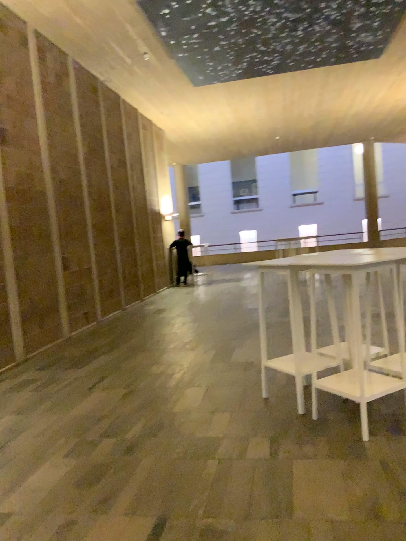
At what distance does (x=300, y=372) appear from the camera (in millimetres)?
3502

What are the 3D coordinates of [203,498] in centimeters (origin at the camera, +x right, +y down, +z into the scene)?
(1, 128, 246)

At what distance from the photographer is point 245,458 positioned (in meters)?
2.86

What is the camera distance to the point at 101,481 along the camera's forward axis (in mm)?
2730

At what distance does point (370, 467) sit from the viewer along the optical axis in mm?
2623

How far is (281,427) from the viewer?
3283 mm

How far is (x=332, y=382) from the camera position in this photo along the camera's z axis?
3.31 metres

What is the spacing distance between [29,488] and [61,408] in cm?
134

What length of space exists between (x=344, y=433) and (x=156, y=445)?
130 centimetres

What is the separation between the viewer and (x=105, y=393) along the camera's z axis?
171 inches

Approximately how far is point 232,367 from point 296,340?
1.12 meters

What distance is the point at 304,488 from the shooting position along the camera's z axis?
96.8 inches

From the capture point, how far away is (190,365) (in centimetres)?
497

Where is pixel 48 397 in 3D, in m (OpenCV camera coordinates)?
(-1.49, 1.29, 4.38)

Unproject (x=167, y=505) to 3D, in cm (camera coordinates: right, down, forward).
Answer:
(-19, 130, 244)
